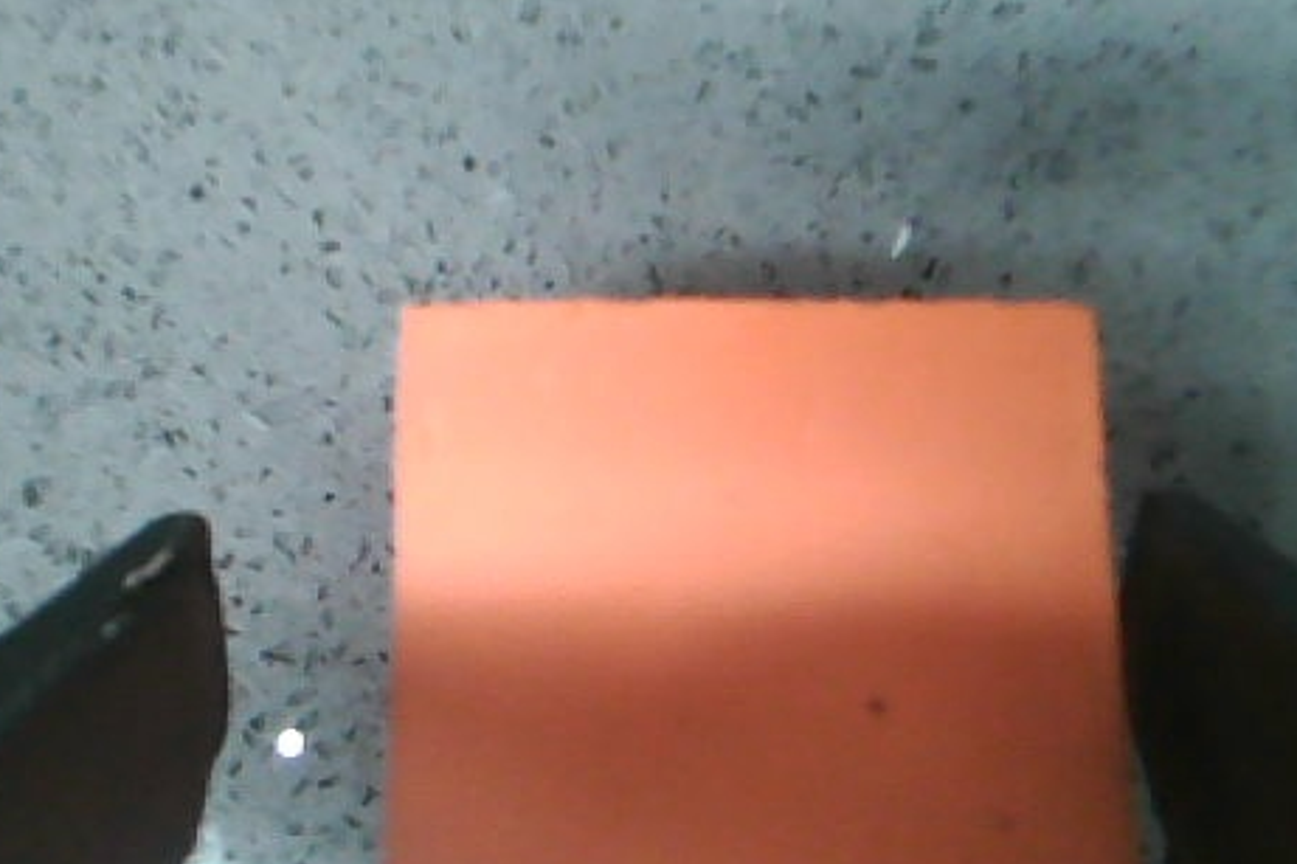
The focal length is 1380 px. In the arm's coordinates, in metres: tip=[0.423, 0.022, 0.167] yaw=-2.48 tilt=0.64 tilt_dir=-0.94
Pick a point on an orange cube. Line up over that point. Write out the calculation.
Orange cube: at (749, 603)
Going straight down, the gripper lands at: (704, 609)
Error right in the picture ≈ 0.003 m
Error up in the picture ≈ 0.000 m
Picture right, in the arm's axes = (cos(yaw), sin(yaw)) = (cos(-2.48), sin(-2.48)) = (-0.789, -0.614)
Picture up, in the arm's axes = (-sin(yaw), cos(yaw)) = (0.614, -0.789)
Move = error right · picture right + error up · picture up = 0.003 · (-0.789, -0.614) + 0.000 · (0.614, -0.789) = (-0.002, -0.002) m
New position = tip + move = (0.423, 0.022) + (-0.002, -0.002) = (0.421, 0.020) m
Distance to move = √((-0.002)² + (-0.002)²) = 0.003 m
Lined up already (within 0.02 m)? 0.003 < 0.02, so yes
